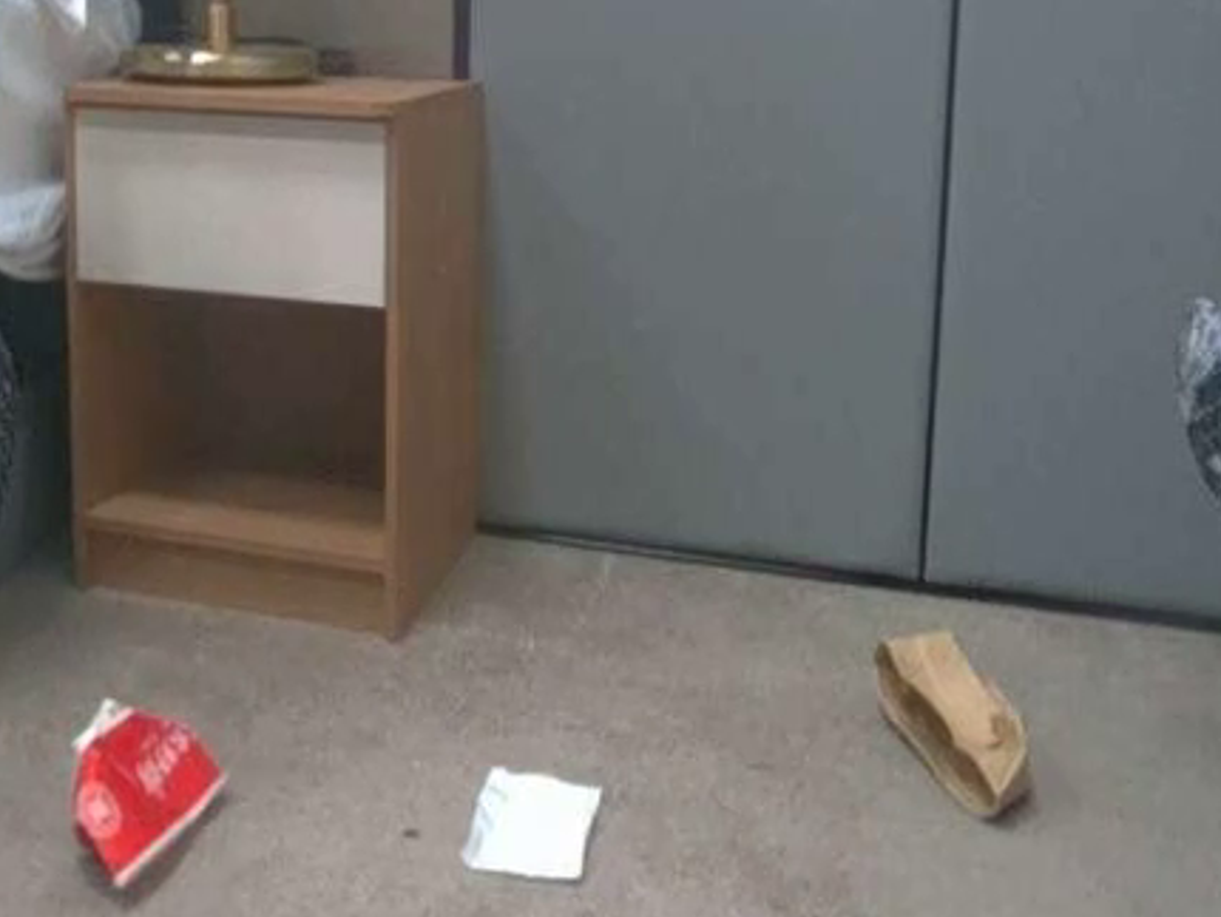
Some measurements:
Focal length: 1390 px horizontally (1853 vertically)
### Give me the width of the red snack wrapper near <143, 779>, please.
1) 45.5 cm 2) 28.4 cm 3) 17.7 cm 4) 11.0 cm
4) 11.0 cm

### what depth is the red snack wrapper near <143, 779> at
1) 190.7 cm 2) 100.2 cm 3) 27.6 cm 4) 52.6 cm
2) 100.2 cm

